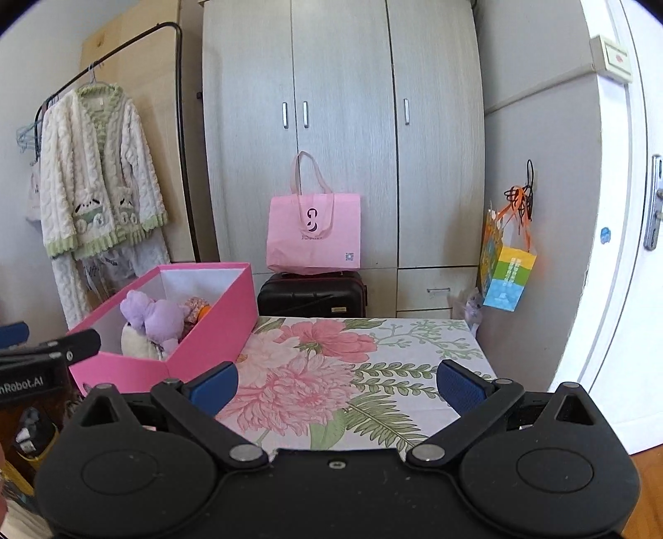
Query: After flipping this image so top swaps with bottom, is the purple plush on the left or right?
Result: Left.
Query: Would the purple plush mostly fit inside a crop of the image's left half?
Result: Yes.
